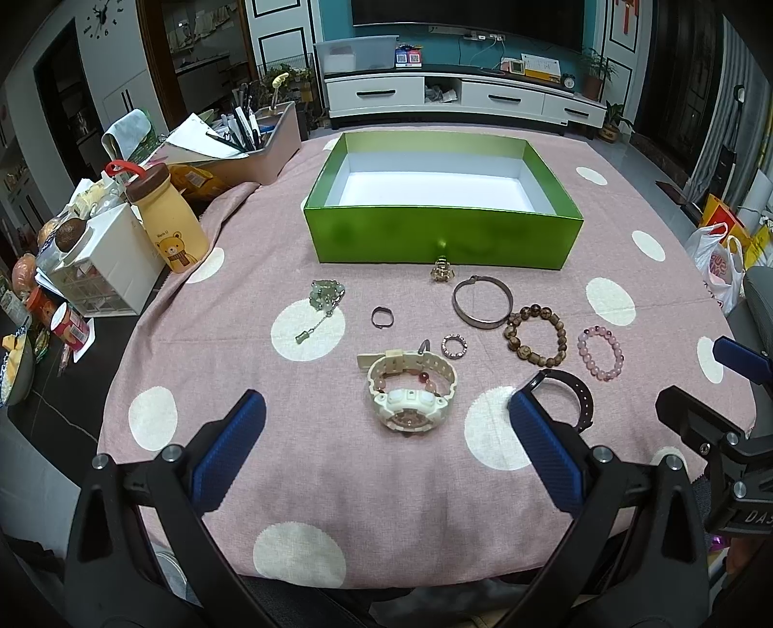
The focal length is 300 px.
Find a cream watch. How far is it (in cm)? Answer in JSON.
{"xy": [401, 408], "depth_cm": 17.9}
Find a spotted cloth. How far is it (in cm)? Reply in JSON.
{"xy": [334, 500], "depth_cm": 17.9}
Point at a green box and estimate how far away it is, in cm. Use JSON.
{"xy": [417, 197], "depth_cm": 38.4}
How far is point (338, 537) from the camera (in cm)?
16.1
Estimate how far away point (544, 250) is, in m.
0.276
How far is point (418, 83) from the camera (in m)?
1.435
